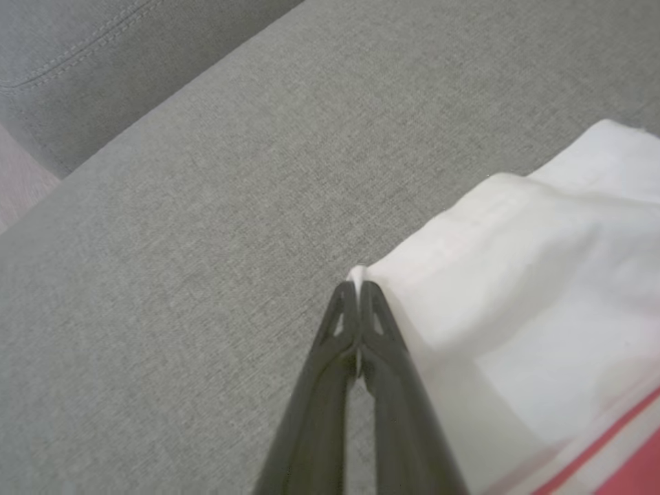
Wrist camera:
Comparing how far pixel (186, 117) and pixel (435, 306) are from the camera, the farther is pixel (186, 117).
Pixel (435, 306) and pixel (527, 367) are 1.4in apart.
The camera's distance to pixel (20, 60) is greater than its distance to pixel (248, 178) by 4.5in.
The actual distance between pixel (523, 339) and pixel (248, 178) is close to 4.9in.
Looking at pixel (523, 339) and pixel (74, 379), what sits nearer the lens is pixel (523, 339).
The picture puts pixel (527, 367) at a depth of 4.0in.
